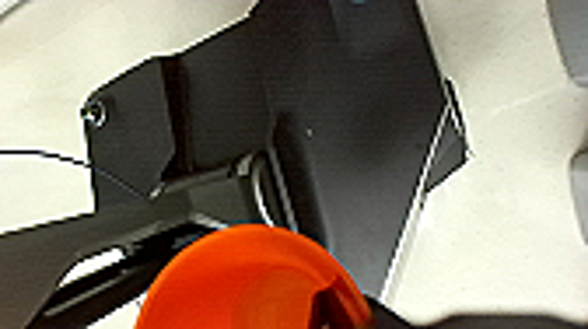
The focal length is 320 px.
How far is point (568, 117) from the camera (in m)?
0.58
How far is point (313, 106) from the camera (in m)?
0.44
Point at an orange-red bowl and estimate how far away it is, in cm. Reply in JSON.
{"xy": [250, 281], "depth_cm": 16.1}
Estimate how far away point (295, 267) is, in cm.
14.8
